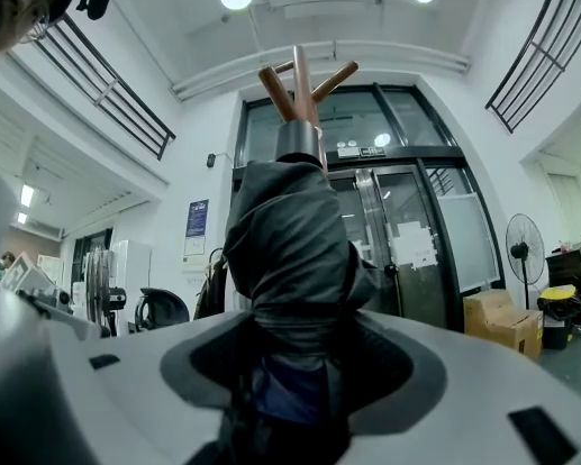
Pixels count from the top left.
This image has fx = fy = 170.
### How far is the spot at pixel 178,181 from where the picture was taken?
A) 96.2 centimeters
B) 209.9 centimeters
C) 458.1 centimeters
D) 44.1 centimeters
B

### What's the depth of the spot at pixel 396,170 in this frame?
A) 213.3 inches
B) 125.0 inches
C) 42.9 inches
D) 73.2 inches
D

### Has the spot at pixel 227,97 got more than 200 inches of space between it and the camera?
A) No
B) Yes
A

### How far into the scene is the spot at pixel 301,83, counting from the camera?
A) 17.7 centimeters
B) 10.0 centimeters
A

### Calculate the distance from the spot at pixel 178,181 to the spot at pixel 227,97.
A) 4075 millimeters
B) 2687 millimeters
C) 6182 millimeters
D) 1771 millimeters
D

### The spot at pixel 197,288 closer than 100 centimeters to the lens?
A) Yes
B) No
B

